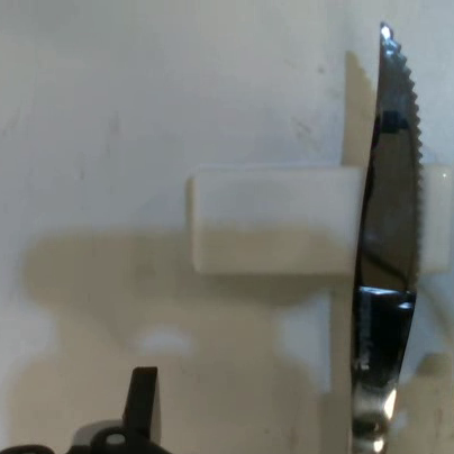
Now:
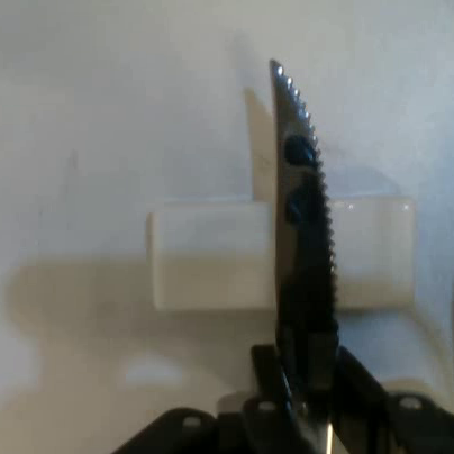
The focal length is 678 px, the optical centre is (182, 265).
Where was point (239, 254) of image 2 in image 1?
[279, 219]
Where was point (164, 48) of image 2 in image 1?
[207, 15]
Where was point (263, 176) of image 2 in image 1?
[303, 144]
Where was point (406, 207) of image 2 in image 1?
[444, 175]
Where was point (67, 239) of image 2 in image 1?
[109, 204]
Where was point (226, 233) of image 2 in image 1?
[266, 198]
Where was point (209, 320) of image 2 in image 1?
[246, 284]
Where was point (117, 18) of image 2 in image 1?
out of view
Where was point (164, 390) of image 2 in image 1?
[201, 351]
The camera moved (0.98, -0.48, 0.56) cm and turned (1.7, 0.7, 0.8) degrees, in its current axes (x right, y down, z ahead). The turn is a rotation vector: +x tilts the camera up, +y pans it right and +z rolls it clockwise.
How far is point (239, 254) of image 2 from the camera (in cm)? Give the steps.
Match in image 1: (279, 219)
Lens distortion: small
Without the rotation = (279, 219) rotated by (-1.7, -0.7, -0.8) degrees = (270, 238)
Disparity in x = 270 - 239 = 31 px
Pixels from centre = 270 - 182 = 88 px
Depth = (focal length * move right - pixels from centre * move ahead) / disparity = (678 * 0.98 - 88 * 0.56) / 31 = (664.44 - 49.28) / 31 = 615.16 / 31 = 19.8 cm
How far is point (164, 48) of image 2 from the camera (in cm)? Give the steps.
Match in image 1: (207, 15)
Lens distortion: small
Without the rotation = (207, 15) rotated by (-1.7, -0.7, -0.8) degrees = (195, 37)
Disparity in x = 195 - 164 = 31 px
Pixels from centre = 195 - 182 = 13 px
Depth = (focal length * move right - pixels from centre * move ahead) / disparity = (678 * 0.98 - 13 * 0.56) / 31 = (664.44 - 7.28) / 31 = 657.16 / 31 = 21.2 cm
